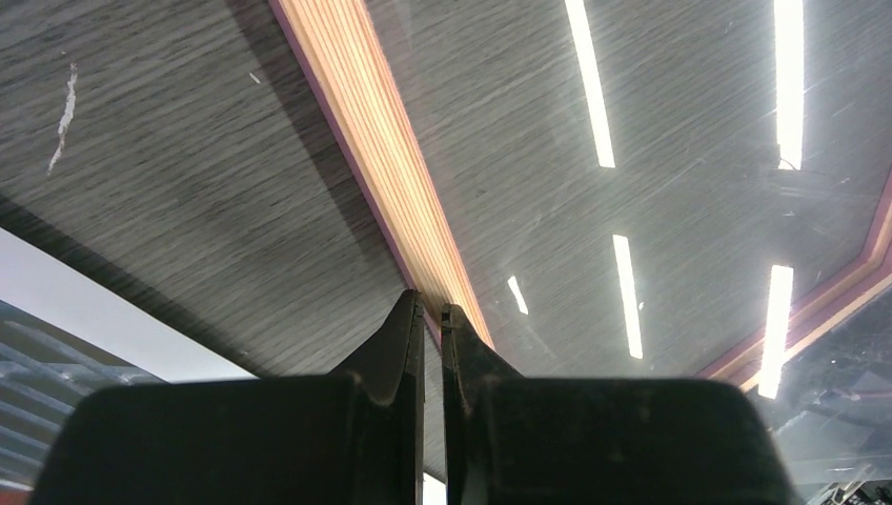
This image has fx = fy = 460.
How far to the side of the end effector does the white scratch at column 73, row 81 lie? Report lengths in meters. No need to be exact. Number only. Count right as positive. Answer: -0.08
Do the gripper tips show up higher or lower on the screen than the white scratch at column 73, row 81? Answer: lower
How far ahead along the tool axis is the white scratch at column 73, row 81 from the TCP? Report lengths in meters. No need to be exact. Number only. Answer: 0.01
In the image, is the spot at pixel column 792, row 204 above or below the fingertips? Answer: above
